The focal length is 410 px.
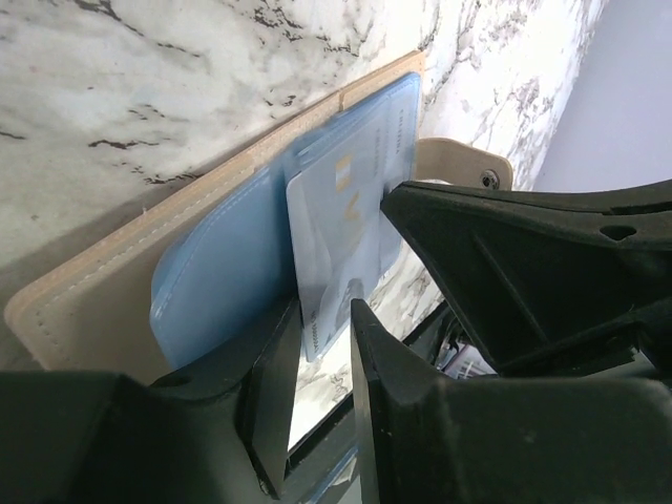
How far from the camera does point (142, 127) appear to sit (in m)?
0.08

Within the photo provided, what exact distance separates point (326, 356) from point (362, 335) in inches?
4.27

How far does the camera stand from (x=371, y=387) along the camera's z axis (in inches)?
2.78

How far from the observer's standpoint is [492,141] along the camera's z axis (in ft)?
1.08

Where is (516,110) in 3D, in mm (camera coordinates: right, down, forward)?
(155, -128, 356)

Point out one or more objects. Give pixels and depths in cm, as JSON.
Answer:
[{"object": "open card holder", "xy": [84, 305], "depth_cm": 8.0}, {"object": "pale card", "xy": [334, 226], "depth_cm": 14.1}]

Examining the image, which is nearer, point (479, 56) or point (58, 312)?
point (58, 312)

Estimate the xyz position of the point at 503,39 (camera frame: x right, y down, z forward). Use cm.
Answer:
(10.0, -13.3, 24.8)

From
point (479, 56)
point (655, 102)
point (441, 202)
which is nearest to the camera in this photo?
point (441, 202)

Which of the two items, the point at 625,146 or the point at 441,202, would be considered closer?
the point at 441,202

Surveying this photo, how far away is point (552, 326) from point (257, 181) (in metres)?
0.11

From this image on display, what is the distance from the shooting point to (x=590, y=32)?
0.57 m

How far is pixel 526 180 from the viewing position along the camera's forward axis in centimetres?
60.3

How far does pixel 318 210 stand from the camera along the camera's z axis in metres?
0.13

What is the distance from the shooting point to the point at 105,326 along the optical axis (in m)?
0.09

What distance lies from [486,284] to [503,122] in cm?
23.5

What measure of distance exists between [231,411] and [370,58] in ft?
0.39

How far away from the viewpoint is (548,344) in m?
0.14
